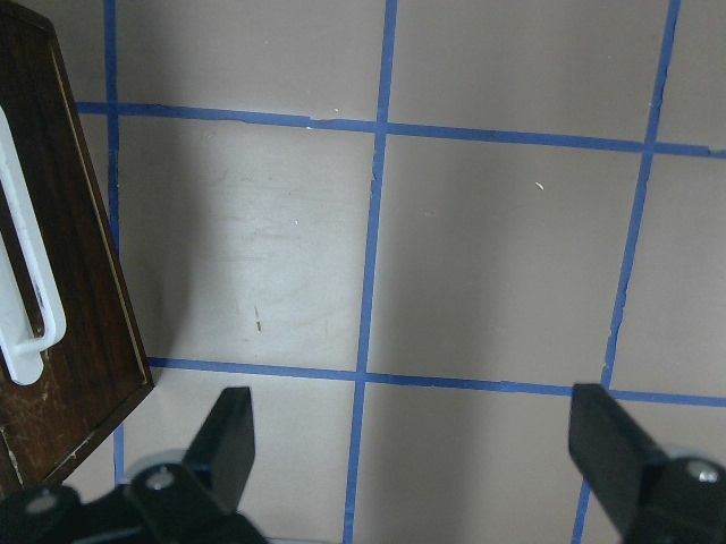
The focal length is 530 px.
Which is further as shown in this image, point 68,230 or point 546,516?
point 546,516

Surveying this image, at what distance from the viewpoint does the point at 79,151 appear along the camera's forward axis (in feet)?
1.502

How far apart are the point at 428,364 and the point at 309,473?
16.6 cm

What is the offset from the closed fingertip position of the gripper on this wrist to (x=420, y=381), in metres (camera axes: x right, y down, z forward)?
(0.035, 0.070, 0.360)

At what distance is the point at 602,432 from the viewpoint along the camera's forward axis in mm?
125

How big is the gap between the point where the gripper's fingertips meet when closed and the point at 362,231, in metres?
0.338

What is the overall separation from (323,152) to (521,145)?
176 millimetres

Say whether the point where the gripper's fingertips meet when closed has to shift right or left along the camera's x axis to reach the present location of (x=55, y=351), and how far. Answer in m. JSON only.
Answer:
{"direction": "left", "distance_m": 0.239}

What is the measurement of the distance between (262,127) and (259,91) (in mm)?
31

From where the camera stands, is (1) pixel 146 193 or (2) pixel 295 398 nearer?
(1) pixel 146 193

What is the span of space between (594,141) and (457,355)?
0.762 ft

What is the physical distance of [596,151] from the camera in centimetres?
47.4

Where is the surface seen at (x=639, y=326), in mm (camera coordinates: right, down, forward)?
(256, 55, 509)

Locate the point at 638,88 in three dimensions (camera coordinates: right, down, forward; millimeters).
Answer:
(232, -158, 463)

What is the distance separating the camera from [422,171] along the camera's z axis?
47.7 cm

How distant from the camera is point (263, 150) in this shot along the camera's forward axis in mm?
473

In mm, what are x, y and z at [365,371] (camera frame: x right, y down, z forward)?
(-6, 98, 516)

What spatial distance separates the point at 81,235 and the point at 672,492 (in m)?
0.457

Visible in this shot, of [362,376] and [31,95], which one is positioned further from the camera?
[362,376]

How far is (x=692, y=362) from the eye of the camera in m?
0.517

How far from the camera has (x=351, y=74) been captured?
1.509 ft

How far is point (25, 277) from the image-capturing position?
36.3 cm

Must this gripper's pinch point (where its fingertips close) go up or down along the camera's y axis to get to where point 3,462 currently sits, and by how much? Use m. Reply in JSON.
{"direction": "down", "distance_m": 0.077}

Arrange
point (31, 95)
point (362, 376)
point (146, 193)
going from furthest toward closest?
point (362, 376)
point (146, 193)
point (31, 95)

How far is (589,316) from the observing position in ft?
1.664

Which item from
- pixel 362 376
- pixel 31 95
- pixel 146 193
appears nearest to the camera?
pixel 31 95

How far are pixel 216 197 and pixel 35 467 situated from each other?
250mm
